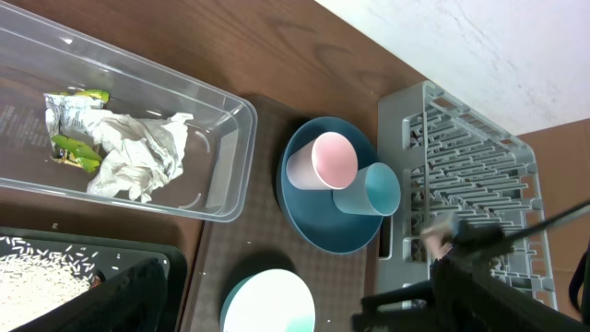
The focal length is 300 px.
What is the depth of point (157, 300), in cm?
9.1
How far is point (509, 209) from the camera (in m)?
0.74
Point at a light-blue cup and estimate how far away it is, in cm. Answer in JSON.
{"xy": [370, 197], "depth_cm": 44.0}
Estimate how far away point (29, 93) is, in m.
0.30
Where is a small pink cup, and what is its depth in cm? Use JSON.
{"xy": [323, 165], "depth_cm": 38.3}
